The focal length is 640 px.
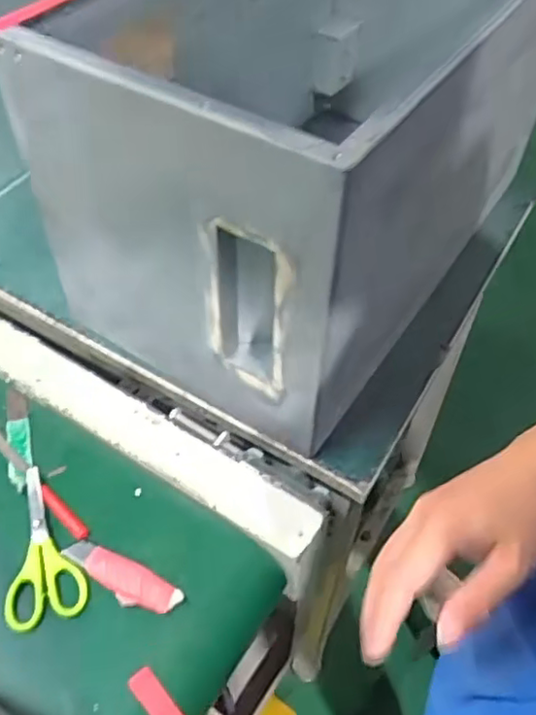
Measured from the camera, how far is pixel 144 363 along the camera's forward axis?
2.115 ft

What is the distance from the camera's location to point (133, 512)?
1.784 ft

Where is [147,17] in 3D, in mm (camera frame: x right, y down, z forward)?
(-113, -317, 578)

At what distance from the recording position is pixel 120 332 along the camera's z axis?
642 mm

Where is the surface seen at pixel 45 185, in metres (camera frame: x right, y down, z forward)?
(-0.183, -0.142, 0.516)

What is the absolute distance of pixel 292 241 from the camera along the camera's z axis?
0.400 m

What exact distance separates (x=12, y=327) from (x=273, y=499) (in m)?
0.332

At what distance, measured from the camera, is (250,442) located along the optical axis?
2.023 feet

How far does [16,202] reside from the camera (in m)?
0.772

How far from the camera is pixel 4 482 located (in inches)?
22.16

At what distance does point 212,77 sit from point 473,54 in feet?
1.385

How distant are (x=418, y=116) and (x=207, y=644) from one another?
405mm

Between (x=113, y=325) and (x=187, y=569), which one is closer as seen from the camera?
(x=187, y=569)

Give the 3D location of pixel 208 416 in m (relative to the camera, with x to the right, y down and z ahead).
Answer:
(-0.060, 0.058, 0.635)

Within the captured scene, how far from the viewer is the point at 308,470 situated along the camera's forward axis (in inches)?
23.30

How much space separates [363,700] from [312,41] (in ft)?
3.473

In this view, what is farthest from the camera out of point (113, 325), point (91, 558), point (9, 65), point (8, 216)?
point (8, 216)

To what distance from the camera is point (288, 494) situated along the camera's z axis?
1.794 ft

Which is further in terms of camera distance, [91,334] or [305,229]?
[91,334]

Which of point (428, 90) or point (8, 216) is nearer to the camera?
point (428, 90)

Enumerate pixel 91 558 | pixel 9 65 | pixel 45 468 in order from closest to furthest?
pixel 9 65 → pixel 91 558 → pixel 45 468

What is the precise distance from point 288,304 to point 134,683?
0.949ft

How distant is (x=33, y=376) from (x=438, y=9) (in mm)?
726
